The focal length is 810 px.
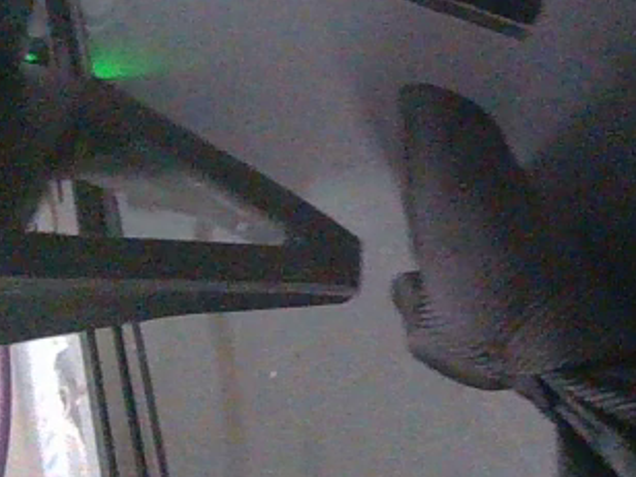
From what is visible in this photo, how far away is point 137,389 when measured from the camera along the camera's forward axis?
11.86 inches

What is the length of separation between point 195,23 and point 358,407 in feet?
0.485

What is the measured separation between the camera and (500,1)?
4.41 inches

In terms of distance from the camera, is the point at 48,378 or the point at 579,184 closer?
the point at 579,184

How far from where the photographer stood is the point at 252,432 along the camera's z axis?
8.94 inches

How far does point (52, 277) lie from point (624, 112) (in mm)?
94

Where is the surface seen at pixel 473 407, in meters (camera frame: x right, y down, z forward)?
(0.030, 0.032, 0.151)

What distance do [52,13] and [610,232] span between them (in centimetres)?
33.4

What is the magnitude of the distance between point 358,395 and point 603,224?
3.10 inches

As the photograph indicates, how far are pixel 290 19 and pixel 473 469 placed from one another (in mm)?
128

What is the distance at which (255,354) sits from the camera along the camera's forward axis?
0.228 meters

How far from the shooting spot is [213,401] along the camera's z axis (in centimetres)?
25.0

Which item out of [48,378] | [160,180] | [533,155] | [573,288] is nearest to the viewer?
[573,288]

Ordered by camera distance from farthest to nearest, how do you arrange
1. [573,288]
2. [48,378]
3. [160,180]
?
[48,378], [160,180], [573,288]

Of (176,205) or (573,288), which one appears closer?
(573,288)

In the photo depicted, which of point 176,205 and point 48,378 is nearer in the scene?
point 176,205

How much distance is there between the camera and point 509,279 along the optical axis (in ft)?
0.370

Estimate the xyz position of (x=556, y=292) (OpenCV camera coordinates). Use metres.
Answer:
(0.034, 0.008, 0.112)

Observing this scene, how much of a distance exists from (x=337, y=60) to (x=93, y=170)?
0.063 metres

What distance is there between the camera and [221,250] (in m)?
0.150

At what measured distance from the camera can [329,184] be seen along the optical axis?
199 millimetres

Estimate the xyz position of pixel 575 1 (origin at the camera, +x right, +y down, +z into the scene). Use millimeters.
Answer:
(44, -40, 134)

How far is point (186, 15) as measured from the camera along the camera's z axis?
0.913ft
